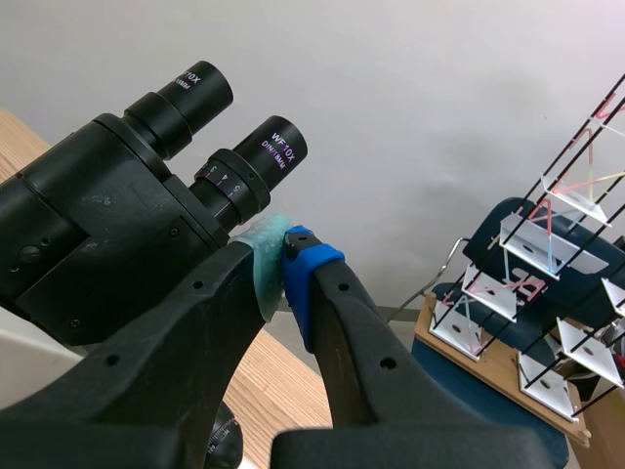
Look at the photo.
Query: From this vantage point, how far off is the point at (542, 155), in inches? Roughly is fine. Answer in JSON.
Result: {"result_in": 46}
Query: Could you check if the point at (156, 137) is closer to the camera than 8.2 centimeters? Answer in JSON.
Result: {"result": false}
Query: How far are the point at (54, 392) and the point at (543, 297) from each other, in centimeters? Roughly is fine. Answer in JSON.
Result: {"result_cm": 128}
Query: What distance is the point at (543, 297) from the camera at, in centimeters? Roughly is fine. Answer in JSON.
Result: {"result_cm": 111}
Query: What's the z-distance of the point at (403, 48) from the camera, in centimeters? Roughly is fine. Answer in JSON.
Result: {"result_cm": 95}
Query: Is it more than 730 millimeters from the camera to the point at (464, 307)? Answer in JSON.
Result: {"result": true}
